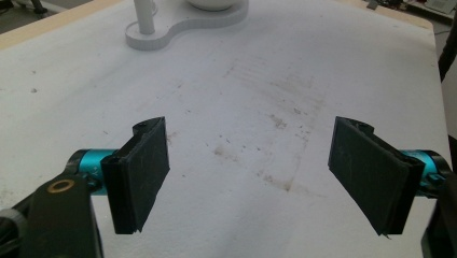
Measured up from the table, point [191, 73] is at zero inches.
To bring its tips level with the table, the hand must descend four inches.
